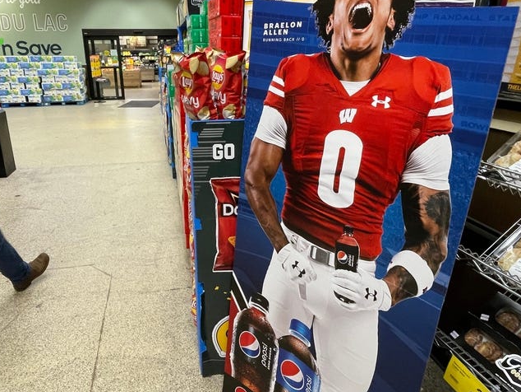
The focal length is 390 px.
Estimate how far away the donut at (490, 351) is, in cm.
106.3
